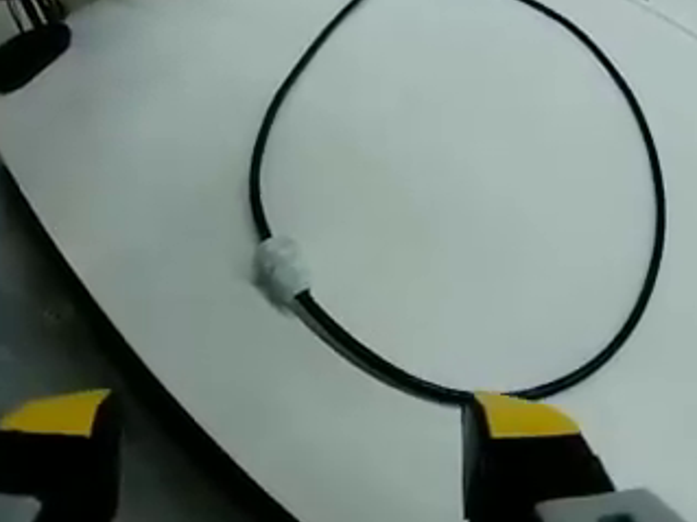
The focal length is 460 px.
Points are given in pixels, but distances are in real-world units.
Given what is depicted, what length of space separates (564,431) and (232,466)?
0.166m

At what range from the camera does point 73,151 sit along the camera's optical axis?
294 millimetres

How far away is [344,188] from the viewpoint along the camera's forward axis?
0.272 m

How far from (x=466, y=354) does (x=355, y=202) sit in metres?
0.108

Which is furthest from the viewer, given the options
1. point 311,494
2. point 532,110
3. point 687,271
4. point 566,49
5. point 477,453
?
point 566,49

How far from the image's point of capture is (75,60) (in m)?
0.358

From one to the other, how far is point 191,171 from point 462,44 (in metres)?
0.240

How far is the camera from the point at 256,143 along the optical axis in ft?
0.934

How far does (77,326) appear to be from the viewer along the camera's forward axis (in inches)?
9.95

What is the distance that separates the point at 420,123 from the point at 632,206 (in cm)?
15.6

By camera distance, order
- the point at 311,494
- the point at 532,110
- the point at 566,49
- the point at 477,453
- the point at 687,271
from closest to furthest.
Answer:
the point at 477,453 → the point at 311,494 → the point at 687,271 → the point at 532,110 → the point at 566,49

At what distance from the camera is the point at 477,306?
0.233 meters

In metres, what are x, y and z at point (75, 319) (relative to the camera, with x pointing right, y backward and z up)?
(-0.171, -0.255, -0.043)

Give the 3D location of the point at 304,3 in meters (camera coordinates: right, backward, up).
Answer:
(-0.037, -0.382, 0.240)

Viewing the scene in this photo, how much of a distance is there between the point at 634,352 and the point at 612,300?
33 mm

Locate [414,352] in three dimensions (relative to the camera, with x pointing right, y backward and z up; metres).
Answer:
(0.032, -0.222, -0.045)

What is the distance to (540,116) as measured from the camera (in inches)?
11.87

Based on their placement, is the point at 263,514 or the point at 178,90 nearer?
the point at 263,514

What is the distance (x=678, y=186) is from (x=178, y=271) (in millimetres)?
339

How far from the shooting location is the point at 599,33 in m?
0.360

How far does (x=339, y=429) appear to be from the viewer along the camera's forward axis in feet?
0.669

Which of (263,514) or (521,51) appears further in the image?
(521,51)

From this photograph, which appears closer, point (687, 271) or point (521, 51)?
point (687, 271)
